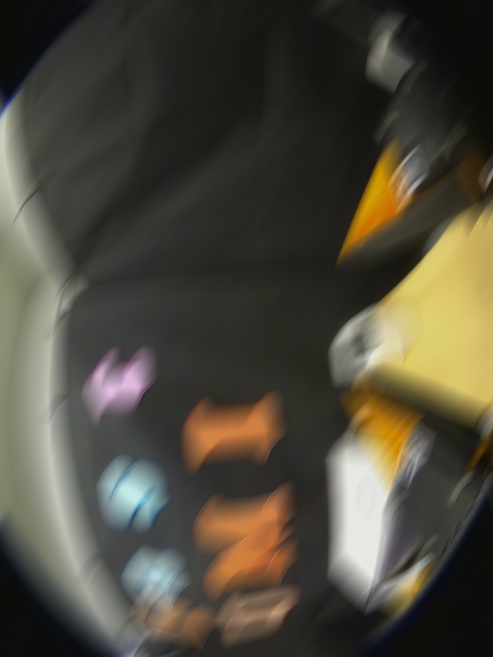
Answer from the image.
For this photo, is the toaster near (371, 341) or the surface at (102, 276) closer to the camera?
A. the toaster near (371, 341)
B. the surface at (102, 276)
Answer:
A
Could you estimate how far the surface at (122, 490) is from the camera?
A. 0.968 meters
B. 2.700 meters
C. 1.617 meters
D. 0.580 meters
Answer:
D
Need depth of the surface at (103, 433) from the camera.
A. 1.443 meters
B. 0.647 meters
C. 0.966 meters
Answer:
B
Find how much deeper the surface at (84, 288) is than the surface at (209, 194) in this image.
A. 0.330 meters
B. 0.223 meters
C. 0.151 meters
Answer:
B
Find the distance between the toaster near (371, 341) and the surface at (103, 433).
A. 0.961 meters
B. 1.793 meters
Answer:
A
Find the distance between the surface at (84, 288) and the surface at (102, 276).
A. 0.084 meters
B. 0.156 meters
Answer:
B
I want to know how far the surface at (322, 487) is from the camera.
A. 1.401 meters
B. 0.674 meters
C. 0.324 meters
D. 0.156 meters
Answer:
B
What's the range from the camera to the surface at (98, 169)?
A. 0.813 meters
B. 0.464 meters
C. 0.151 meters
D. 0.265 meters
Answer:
B
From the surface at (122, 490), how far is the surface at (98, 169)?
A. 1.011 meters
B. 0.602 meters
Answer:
A
